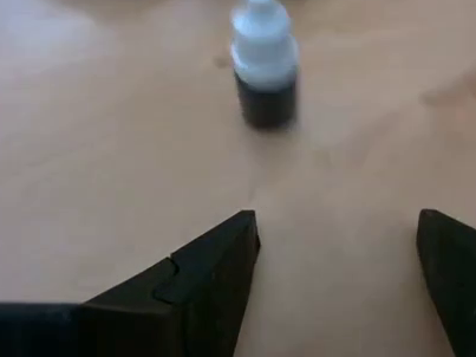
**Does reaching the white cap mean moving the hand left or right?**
left

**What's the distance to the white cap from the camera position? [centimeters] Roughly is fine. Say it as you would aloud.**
ten centimetres

